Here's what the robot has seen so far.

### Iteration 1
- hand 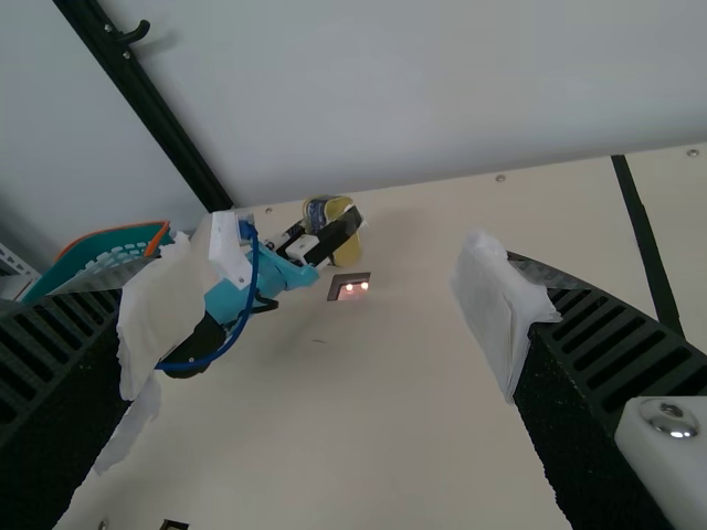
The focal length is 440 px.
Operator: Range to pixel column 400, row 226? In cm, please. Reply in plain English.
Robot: Judging by eye, pixel column 400, row 226 is 69.8 cm from the camera.

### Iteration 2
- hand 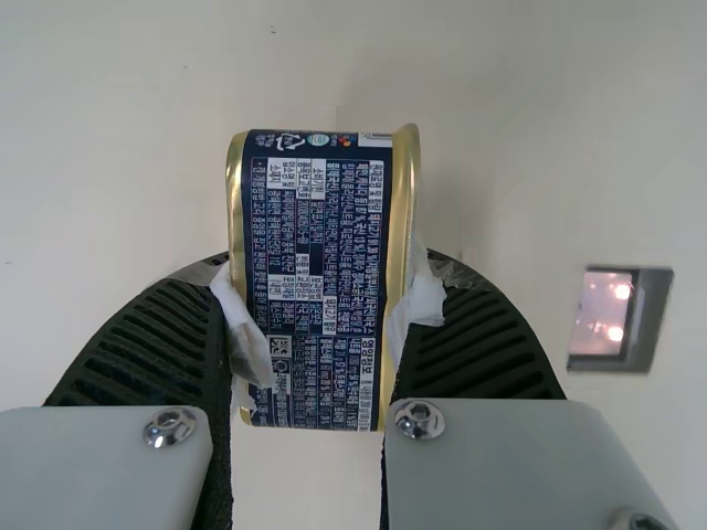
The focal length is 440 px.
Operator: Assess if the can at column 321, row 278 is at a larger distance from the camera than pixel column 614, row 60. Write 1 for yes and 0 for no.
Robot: 0
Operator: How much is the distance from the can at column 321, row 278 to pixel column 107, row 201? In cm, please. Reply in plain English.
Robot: The 3D distance between the can at column 321, row 278 and pixel column 107, row 201 comes to 13.0 cm.
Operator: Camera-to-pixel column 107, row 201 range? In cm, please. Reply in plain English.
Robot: The distance between the lens and pixel column 107, row 201 is 18.5 cm.
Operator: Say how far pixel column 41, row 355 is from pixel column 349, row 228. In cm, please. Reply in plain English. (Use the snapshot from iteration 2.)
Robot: Measured in 3D, the distance from pixel column 41, row 355 to pixel column 349, row 228 is 18.1 cm.
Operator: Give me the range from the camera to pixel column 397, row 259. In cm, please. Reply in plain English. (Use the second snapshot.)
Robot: The distance between the lens and pixel column 397, row 259 is 10.2 cm.

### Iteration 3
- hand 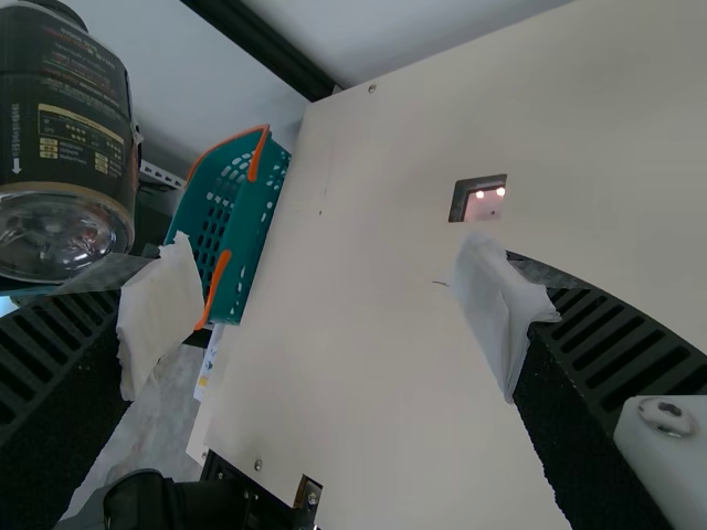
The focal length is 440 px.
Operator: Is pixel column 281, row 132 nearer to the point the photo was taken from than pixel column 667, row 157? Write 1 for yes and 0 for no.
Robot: 0
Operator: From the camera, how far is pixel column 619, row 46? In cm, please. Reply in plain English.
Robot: The camera's distance to pixel column 619, row 46 comes out to 40.2 cm.
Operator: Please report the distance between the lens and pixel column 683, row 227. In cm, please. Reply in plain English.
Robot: In camera coordinates, pixel column 683, row 227 has a depth of 32.2 cm.

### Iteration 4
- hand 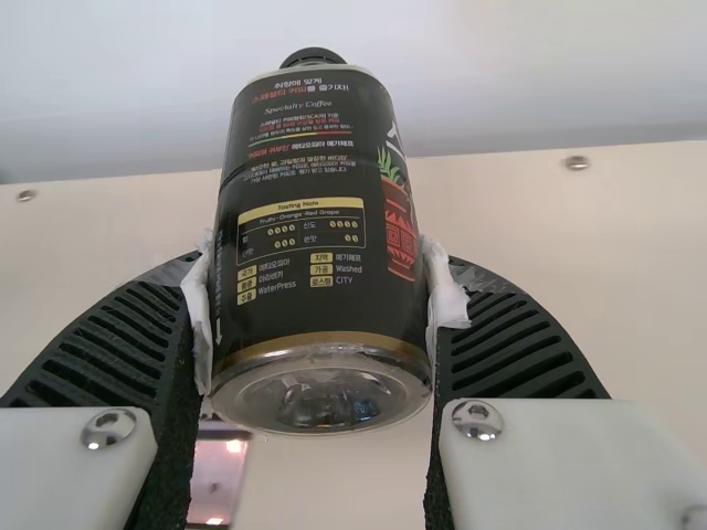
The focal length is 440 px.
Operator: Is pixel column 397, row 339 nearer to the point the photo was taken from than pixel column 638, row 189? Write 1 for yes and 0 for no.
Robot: 1
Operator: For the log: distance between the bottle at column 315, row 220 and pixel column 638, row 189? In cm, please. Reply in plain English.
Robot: Between the bottle at column 315, row 220 and pixel column 638, row 189, the distance is 26.0 cm.
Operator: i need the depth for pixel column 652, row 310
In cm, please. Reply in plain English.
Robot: The z-distance from the camera to pixel column 652, row 310 is 21.9 cm.
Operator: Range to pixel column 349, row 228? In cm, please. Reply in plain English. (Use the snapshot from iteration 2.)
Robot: The distance between the lens and pixel column 349, row 228 is 10.1 cm.
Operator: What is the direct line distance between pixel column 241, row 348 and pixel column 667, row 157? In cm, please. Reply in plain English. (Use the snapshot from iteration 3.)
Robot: The real-world distance between pixel column 241, row 348 and pixel column 667, row 157 is approximately 58.9 cm.
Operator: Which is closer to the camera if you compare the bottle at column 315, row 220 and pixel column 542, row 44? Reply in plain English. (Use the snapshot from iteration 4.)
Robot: In the depth comparison of the bottle at column 315, row 220 and pixel column 542, row 44, the closer one is the bottle at column 315, row 220.
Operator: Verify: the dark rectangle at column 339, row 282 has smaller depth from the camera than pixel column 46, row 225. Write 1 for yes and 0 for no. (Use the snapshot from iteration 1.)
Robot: 1
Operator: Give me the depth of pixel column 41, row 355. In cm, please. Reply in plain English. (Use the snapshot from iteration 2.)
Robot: In camera coordinates, pixel column 41, row 355 has a depth of 19.9 cm.
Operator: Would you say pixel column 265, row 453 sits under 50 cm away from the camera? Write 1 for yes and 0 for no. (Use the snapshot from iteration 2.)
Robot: 1
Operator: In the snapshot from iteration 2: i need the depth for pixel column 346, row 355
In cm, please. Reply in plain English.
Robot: Measured from the camera, pixel column 346, row 355 is 11.1 cm away.
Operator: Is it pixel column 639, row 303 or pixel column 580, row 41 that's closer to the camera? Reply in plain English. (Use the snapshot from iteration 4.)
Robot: From the camera's viewpoint, the closer of pixel column 639, row 303 and pixel column 580, row 41 is pixel column 639, row 303.
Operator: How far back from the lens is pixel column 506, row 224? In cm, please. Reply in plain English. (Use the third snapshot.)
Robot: In camera coordinates, pixel column 506, row 224 has a depth of 42.5 cm.
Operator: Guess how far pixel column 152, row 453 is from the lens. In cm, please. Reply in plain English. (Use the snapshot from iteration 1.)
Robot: Pixel column 152, row 453 lies at roughly 56.9 cm from the camera.
